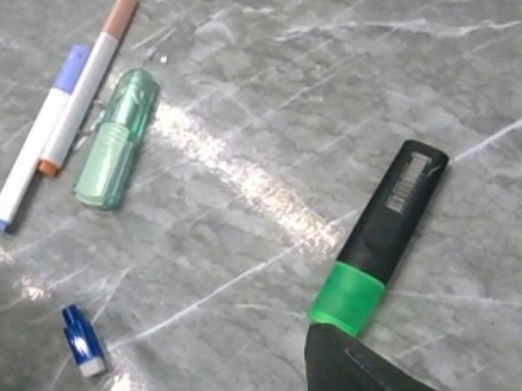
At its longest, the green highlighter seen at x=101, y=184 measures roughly 9 centimetres.
